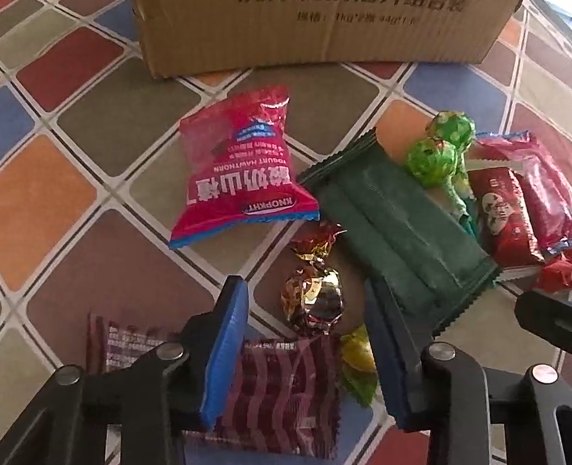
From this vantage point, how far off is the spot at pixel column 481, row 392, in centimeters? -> 6
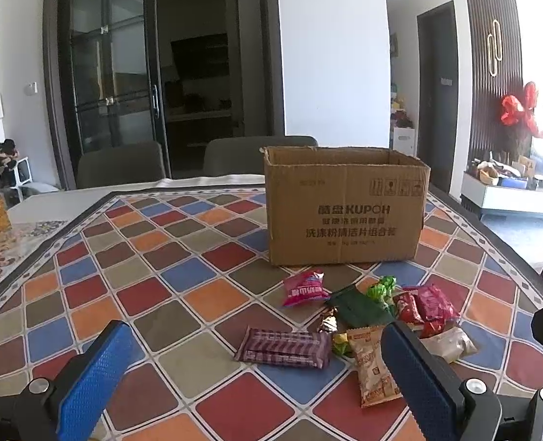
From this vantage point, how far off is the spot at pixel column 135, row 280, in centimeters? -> 41
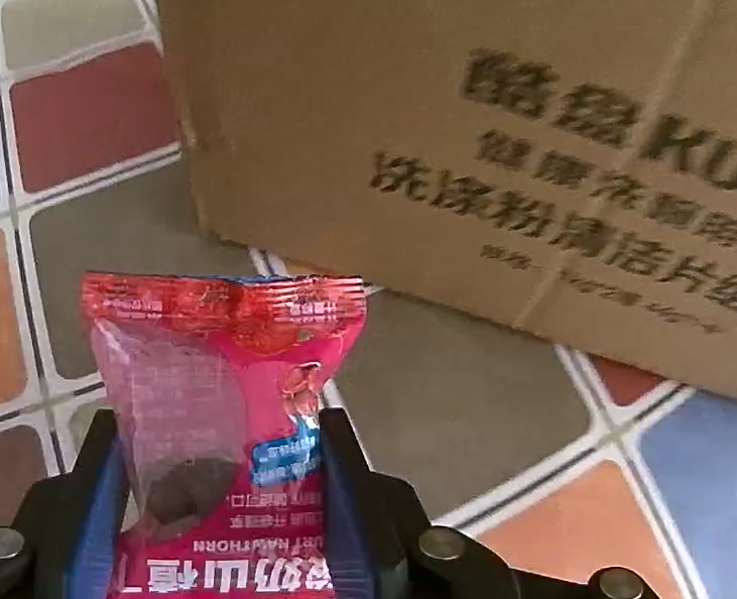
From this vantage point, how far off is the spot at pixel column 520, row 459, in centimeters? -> 17
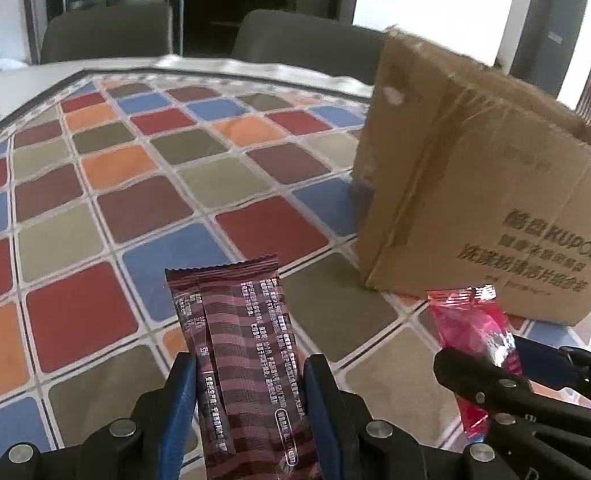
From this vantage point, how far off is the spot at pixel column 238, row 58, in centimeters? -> 63
